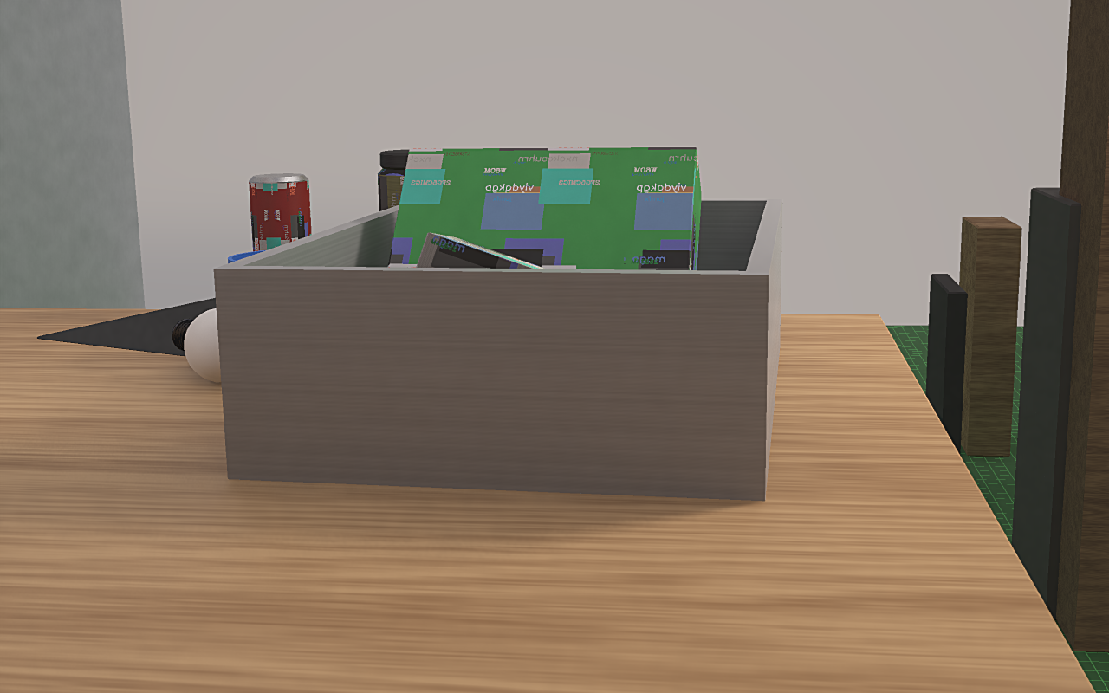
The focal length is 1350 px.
<question>Can you tell how far pixel (547, 372) is from the camera? Use a full sentence.</question>
<answer>Measured from the camera, pixel (547, 372) is 71.8 centimeters away.</answer>
<question>If I'm looking through this camera, how far away is pixel (688, 148)? Use a full sentence.</question>
<answer>From where the picture was taken, pixel (688, 148) is about 93.3 centimeters away.</answer>
<question>At what distance from the camera does pixel (446, 230) appear? Use a full sentence.</question>
<answer>The camera's distance to pixel (446, 230) comes out to 93.2 centimeters.</answer>
